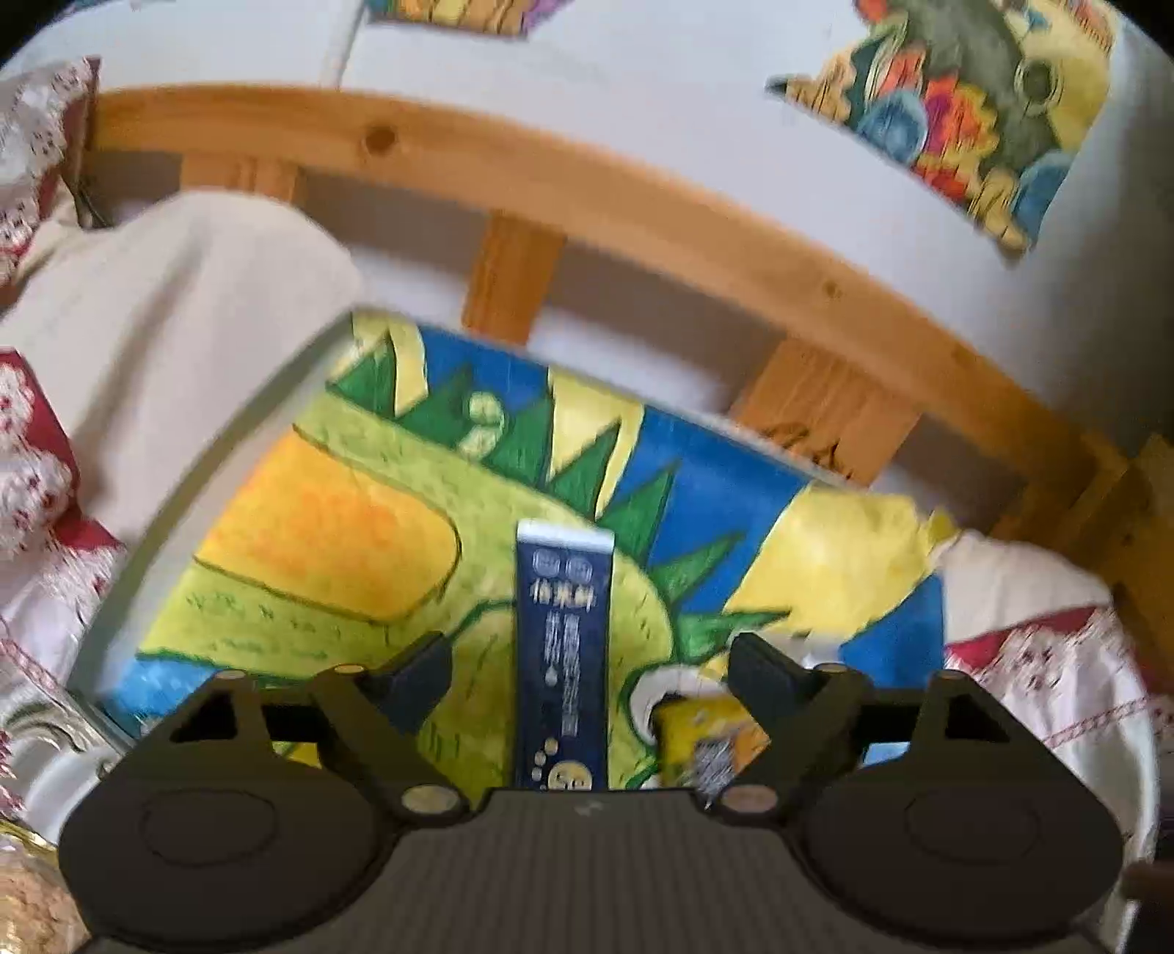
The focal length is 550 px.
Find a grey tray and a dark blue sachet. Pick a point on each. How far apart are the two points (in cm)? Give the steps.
Grey tray: at (243, 441), depth: about 22.1 cm
Dark blue sachet: at (563, 632), depth: about 22.0 cm
Difference in the image plane: about 17.6 cm
Depth difference = 22.1 - 22.0 = 0.1 cm
Straight-line distance = sqrt(difference in the image plane^2 + depth difference^2) = sqrt(17.6^2 + 0.1^2) = 17.6 cm
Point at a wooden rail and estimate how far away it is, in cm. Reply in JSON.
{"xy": [661, 221], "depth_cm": 27.3}
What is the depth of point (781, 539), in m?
0.283
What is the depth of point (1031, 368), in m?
0.340
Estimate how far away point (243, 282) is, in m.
0.244
